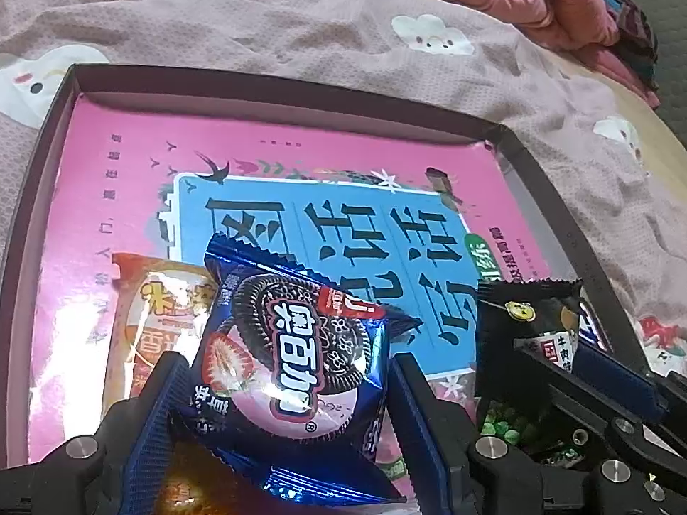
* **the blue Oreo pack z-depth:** 10.3 centimeters
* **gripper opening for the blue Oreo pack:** 4.8 centimeters
